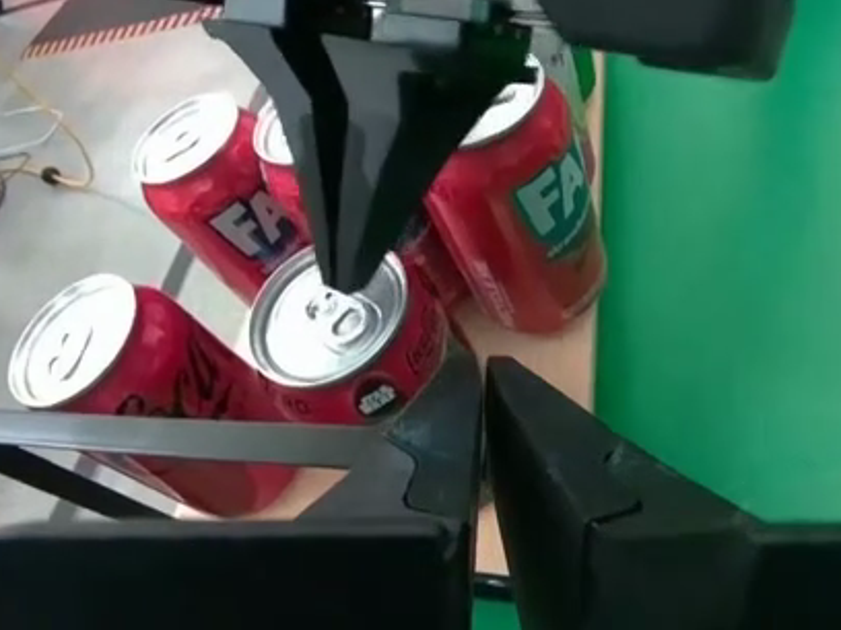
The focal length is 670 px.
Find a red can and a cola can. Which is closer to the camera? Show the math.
Red can: pixel (114, 355), depth ~ 22.8 cm
Cola can: pixel (347, 351), depth ~ 19.4 cm
Comparison: 19.4 < 22.8
Answer: cola can
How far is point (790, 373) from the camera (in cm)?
30.9
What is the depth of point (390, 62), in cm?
14.9
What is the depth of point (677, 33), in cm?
11.0
